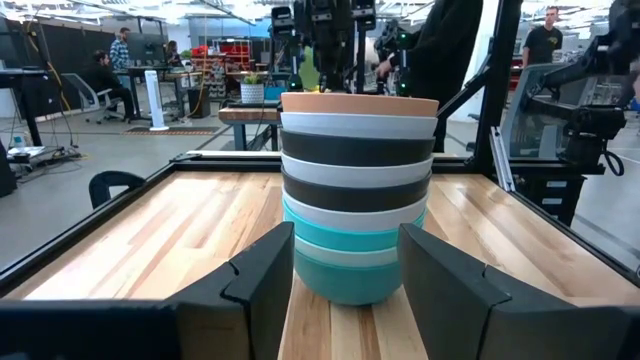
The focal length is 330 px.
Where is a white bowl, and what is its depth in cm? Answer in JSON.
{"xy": [352, 125], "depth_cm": 24.0}
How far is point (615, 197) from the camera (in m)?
2.903
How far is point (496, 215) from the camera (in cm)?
55.6
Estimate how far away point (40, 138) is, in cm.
404.5
